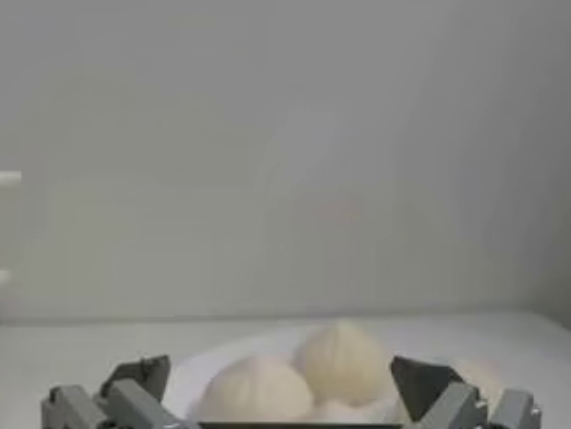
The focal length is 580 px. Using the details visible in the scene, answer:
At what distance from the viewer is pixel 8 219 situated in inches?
23.94

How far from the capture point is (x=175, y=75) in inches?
23.78

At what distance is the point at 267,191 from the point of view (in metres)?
0.639

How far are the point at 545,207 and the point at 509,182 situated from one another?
5.1 cm

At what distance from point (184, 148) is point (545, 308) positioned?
18.26 inches

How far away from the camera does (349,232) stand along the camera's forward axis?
65.3 cm

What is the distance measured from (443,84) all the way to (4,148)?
18.53 inches

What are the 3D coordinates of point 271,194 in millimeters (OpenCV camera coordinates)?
(-17, -21, 639)

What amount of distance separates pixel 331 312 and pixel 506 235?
21.7cm

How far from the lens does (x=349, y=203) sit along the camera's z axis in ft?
2.125

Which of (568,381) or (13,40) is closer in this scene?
(568,381)

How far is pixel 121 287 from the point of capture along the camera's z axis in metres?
0.640

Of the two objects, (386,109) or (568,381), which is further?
(386,109)

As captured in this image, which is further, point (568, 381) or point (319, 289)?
point (319, 289)

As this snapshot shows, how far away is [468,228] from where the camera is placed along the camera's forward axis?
0.673 m

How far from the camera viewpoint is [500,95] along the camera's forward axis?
64.5 cm

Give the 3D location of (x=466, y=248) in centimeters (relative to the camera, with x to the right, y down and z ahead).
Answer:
(20.6, 3.9, 67.7)
